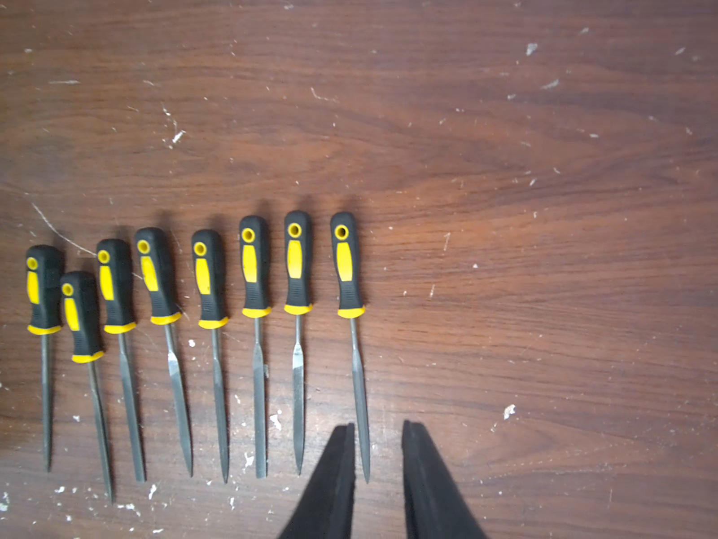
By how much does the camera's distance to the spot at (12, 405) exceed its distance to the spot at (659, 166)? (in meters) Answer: 0.064
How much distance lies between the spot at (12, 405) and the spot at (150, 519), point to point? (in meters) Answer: 0.138
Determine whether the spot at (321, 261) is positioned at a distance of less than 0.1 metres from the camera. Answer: no
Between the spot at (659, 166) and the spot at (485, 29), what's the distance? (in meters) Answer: 0.128
